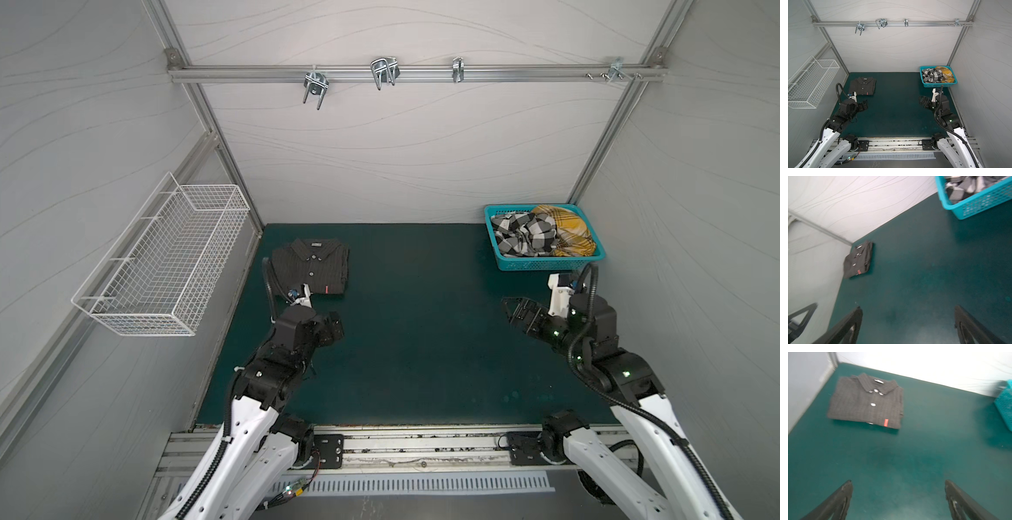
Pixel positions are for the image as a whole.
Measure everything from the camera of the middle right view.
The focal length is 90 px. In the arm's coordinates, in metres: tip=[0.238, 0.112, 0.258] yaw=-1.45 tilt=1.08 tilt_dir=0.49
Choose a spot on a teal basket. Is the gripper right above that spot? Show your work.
Teal basket: pixel (987, 200)
Where the gripper would land: (952, 311)
Error right in the image ≈ 0.170 m
Error up in the image ≈ 0.272 m
Image right, in the arm's axes = (cos(yaw), sin(yaw)) = (cos(-1.45), sin(-1.45)) = (0.121, -0.993)
Image up, in the arm's axes = (-sin(yaw), cos(yaw)) = (0.993, 0.121)
Move = error right * image right + error up * image up = 0.170 * (0.121, -0.993) + 0.272 * (0.993, 0.121) = (0.291, -0.136) m
Goal = tip + move = (0.238, 0.112) + (0.291, -0.136) = (0.529, -0.024) m
Length of the move = sqrt(0.291^2 + (-0.136)^2) = 0.321 m
Lined up (within 0.02 m)? 0.321 >= 0.02, so no
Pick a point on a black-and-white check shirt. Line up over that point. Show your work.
Black-and-white check shirt: pixel (958, 190)
Where the gripper would land: (952, 311)
Error right in the image ≈ 0.112 m
Error up in the image ≈ 0.340 m
Image right, in the arm's axes = (cos(yaw), sin(yaw)) = (cos(-1.45), sin(-1.45)) = (0.121, -0.993)
Image up, in the arm's axes = (-sin(yaw), cos(yaw)) = (0.993, 0.121)
Move = error right * image right + error up * image up = 0.112 * (0.121, -0.993) + 0.340 * (0.993, 0.121) = (0.351, -0.070) m
Goal = tip + move = (0.238, 0.112) + (0.351, -0.070) = (0.589, 0.042) m
Length of the move = sqrt(0.351^2 + (-0.070)^2) = 0.358 m
Lined up before moving (within 0.02 m)? 0.358 >= 0.02, so no
